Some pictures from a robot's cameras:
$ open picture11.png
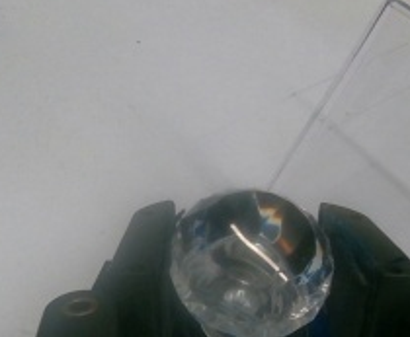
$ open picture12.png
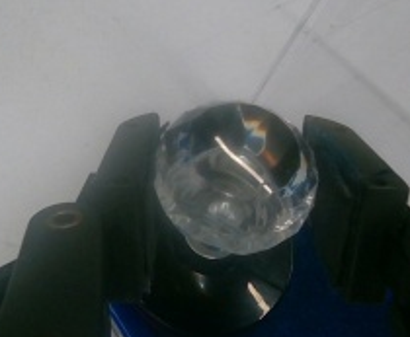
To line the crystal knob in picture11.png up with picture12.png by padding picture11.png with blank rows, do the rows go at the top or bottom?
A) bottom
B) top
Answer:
A
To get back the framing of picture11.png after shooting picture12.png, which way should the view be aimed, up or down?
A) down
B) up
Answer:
B
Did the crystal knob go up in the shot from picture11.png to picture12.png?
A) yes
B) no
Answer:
A
